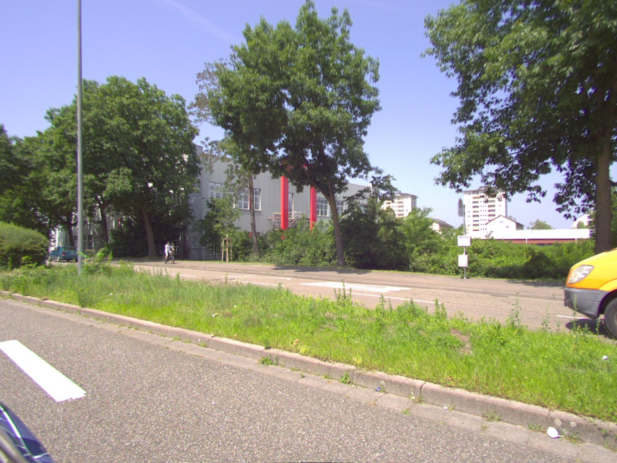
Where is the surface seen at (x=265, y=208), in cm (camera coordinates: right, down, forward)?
(-616, -315, 5563)

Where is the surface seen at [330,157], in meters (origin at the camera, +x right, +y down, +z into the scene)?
(1.22, -3.96, 21.04)

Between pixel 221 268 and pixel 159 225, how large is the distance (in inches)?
807

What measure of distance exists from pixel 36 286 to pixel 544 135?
16636mm

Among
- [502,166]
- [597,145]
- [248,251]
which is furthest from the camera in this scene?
[248,251]

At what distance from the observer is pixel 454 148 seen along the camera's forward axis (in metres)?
17.4

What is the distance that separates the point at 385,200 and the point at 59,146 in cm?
2803

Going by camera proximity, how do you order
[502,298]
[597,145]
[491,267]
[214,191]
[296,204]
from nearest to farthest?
[502,298] → [597,145] → [491,267] → [214,191] → [296,204]

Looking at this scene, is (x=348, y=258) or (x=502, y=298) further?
(x=348, y=258)

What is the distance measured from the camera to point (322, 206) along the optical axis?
214 feet

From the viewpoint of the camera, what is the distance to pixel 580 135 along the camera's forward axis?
45.5 ft

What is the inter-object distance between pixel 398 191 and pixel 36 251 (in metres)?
19.3

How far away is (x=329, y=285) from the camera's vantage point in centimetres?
1514

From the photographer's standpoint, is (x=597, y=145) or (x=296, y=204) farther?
(x=296, y=204)

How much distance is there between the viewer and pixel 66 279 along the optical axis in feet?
33.8

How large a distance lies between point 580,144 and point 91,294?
15.8 metres

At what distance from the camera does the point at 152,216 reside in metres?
37.6

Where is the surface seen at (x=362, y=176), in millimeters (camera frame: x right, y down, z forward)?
(3585, -3491, 25229)

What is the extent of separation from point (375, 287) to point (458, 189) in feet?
22.9

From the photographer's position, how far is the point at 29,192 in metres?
53.6

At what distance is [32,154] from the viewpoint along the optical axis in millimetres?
41151

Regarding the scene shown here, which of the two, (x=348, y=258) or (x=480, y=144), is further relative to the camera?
(x=348, y=258)

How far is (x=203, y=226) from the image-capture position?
142 feet
